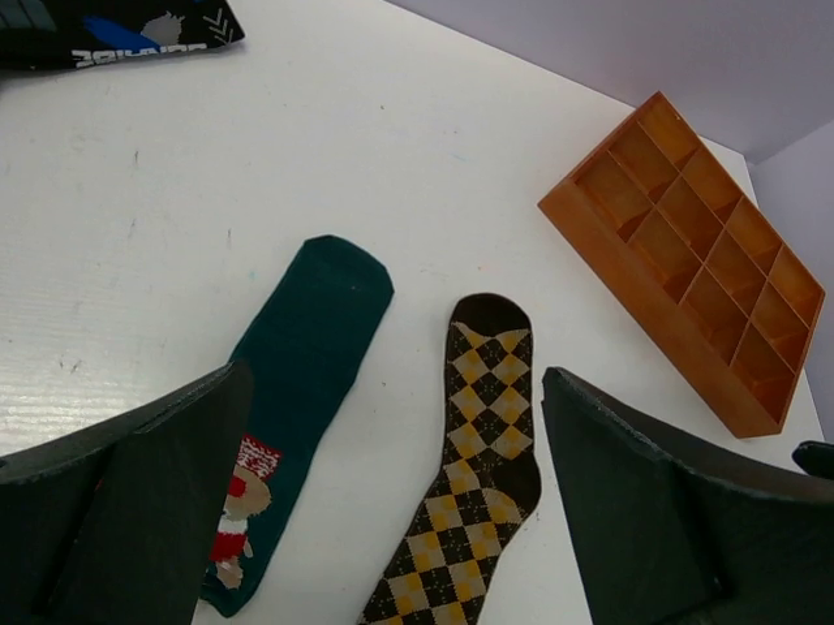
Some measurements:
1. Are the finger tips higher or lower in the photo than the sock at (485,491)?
In the photo, the finger tips appear higher than the sock at (485,491).
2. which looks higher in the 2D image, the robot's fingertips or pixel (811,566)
The robot's fingertips are higher in the 2D image.
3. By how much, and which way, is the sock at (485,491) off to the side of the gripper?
Estimate: 6.0 centimetres to the right.
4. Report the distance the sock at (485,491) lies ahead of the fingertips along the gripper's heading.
The sock at (485,491): 6.7 centimetres.
